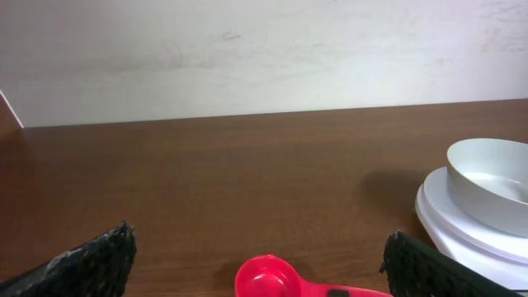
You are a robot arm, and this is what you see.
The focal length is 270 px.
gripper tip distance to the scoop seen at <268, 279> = 0.176 m
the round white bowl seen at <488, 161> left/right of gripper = right
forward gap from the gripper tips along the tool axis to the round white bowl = 0.204 m
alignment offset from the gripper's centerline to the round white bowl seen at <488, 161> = right: 0.264 m / down: 0.078 m
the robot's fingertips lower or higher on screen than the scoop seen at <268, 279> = higher
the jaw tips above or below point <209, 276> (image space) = above
